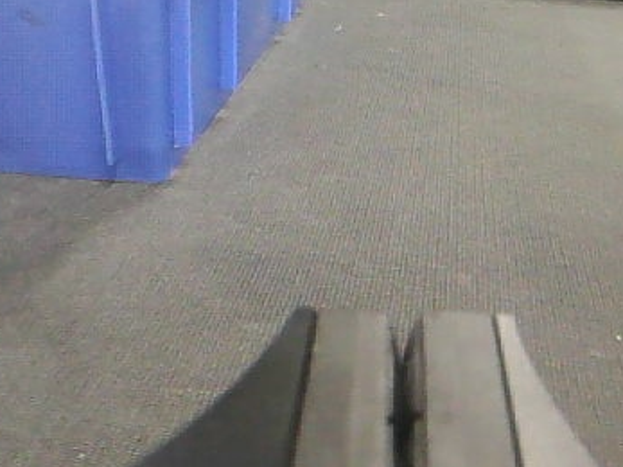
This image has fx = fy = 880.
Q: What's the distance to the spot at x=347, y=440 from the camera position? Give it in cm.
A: 8 centimeters
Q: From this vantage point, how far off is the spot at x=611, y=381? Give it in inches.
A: 14 inches
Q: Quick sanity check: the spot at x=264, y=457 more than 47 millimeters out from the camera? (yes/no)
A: Yes
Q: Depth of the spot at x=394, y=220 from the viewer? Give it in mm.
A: 459 millimeters
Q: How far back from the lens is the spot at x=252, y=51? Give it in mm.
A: 655 millimeters
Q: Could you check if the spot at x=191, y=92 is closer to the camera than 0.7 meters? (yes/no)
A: Yes
